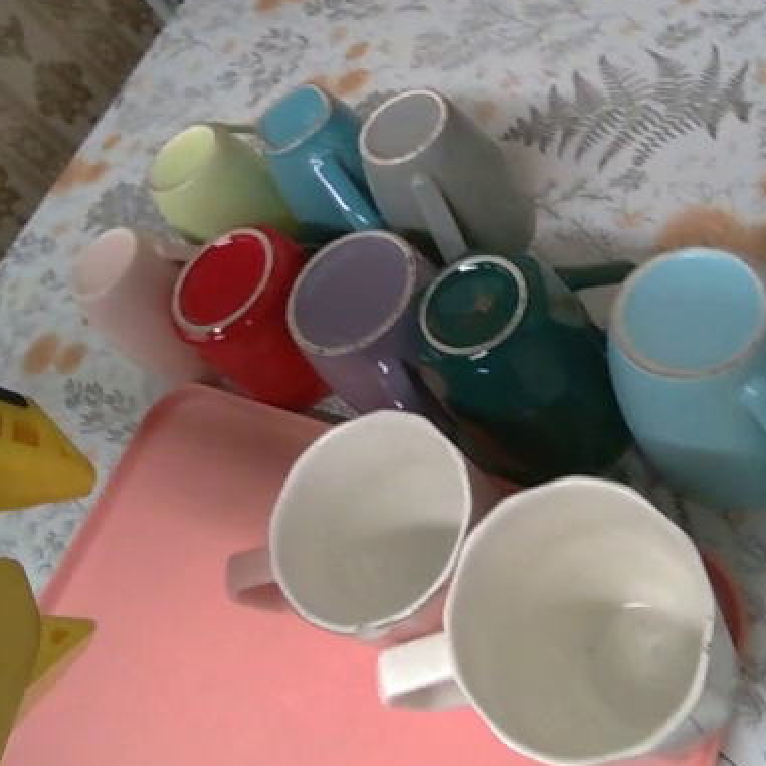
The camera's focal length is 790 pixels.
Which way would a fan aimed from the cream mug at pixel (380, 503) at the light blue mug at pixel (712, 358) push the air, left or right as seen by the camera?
Right
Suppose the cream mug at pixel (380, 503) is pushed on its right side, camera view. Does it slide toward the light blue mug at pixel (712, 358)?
No
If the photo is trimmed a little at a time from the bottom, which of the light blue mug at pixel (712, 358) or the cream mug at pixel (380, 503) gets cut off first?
The cream mug
